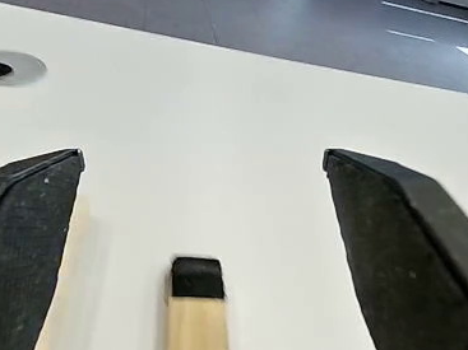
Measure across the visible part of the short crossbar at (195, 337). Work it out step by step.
Real size ≈ 2.6 cm
Endpoints: (166, 337), (227, 337)
Size in pixels = 227 - 166 = 61 px
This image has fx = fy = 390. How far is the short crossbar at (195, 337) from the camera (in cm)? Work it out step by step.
Depth = focal length × real size / size in pixels = 390 × 2.6 / 61 = 16.6 cm
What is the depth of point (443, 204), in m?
0.065
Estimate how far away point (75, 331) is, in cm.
16.0
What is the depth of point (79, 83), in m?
0.314
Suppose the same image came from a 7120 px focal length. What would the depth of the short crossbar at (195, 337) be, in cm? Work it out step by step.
Depth = focal length × real size / size in pixels = 7120 × 2.6 / 61 = 303.5 cm
